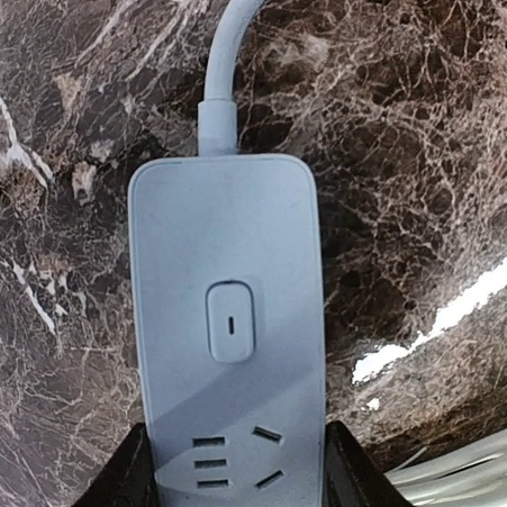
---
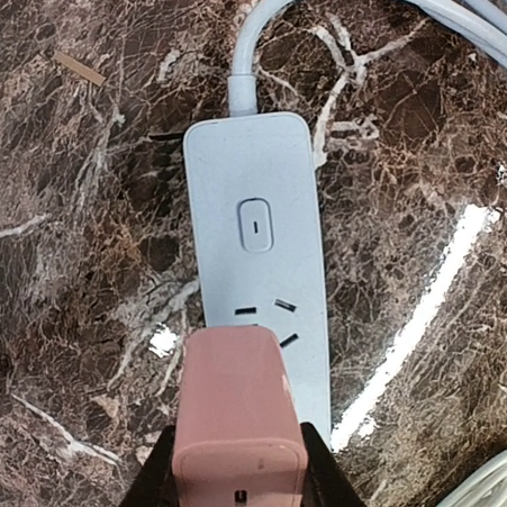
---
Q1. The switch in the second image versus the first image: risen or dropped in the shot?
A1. risen

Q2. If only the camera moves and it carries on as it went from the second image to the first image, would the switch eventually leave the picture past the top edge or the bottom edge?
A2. the bottom edge

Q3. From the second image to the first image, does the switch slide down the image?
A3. yes

